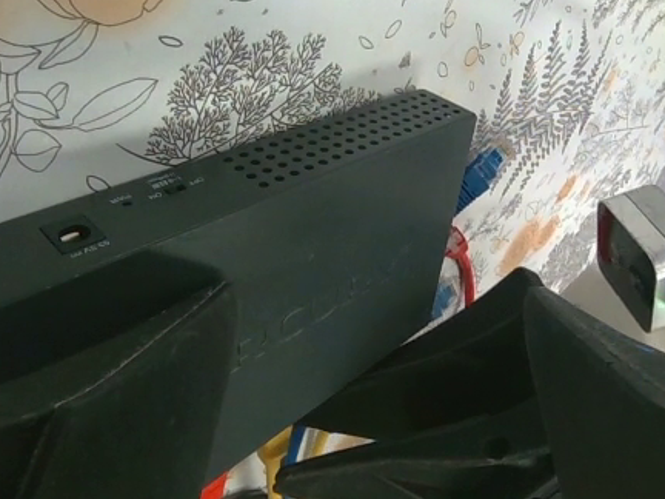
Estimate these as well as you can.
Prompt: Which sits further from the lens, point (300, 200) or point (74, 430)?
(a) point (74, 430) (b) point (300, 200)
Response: b

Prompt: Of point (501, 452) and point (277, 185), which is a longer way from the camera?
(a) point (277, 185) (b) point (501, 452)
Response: b

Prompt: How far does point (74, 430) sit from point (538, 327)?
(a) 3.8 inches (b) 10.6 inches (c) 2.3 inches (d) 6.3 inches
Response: a

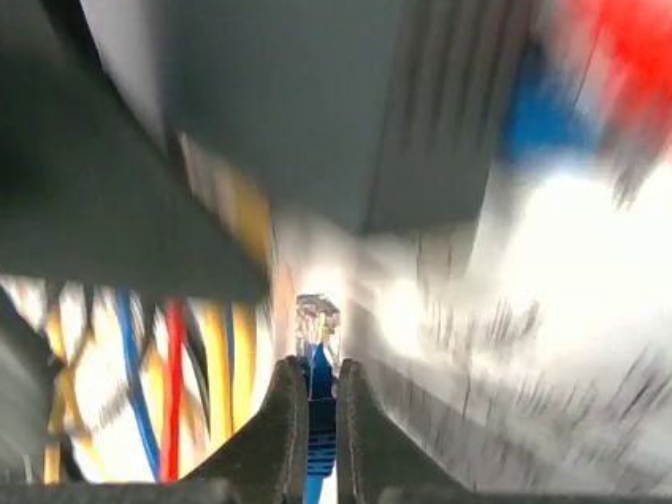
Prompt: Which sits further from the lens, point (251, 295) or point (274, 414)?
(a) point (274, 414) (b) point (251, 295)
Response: b

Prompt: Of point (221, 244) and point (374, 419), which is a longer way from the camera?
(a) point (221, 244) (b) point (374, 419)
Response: a

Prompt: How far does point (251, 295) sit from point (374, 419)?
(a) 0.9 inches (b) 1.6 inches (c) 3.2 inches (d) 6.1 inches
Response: b

